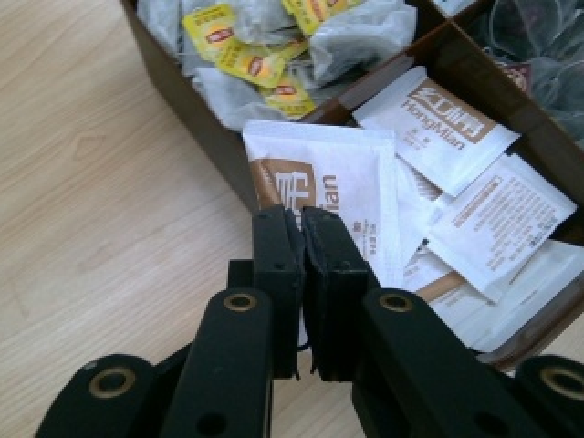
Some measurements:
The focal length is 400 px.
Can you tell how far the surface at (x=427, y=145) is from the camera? About 201 millimetres
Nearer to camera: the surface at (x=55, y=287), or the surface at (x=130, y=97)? The surface at (x=55, y=287)
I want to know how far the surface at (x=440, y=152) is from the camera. About 199 millimetres
